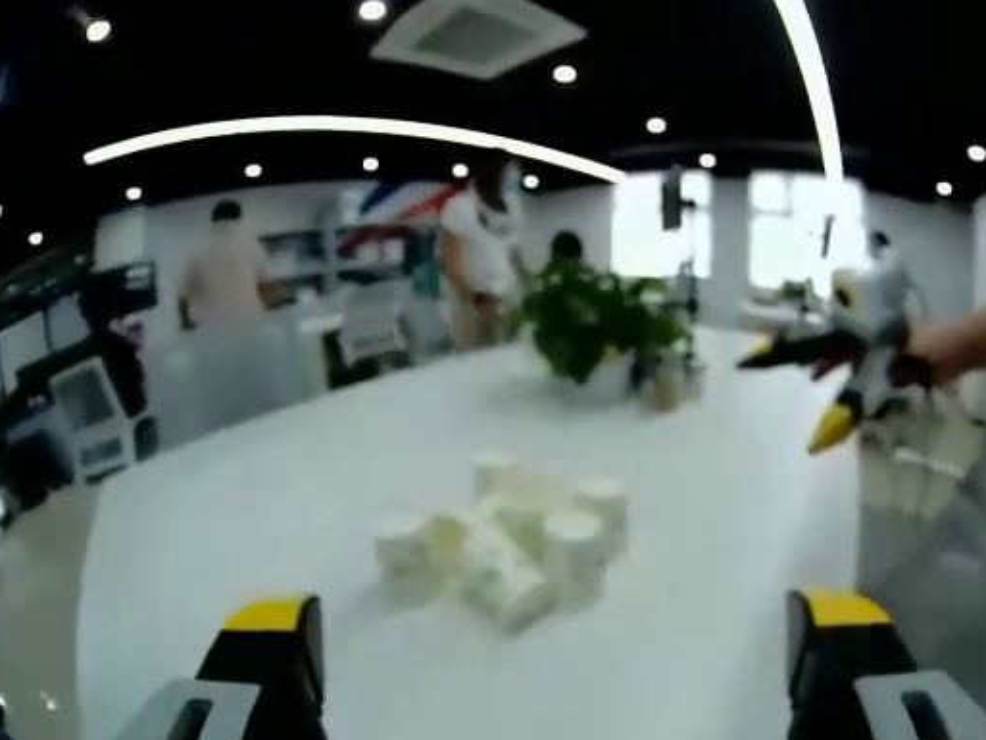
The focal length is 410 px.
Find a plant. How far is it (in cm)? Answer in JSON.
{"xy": [589, 316], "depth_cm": 74.8}
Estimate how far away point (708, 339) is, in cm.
163.8
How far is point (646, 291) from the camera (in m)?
0.802
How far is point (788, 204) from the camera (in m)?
4.057
